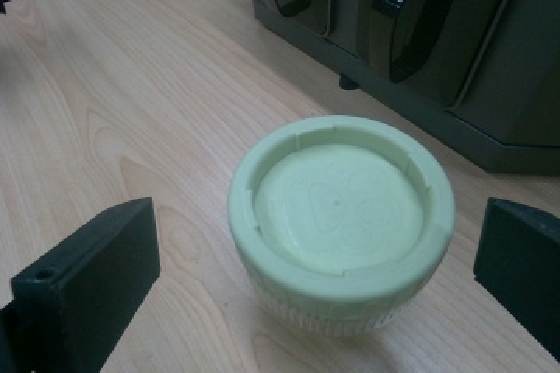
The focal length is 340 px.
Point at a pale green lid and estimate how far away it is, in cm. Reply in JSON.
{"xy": [343, 198], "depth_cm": 12.7}
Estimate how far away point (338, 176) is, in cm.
13.4
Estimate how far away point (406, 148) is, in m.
0.129
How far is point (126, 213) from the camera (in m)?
0.081
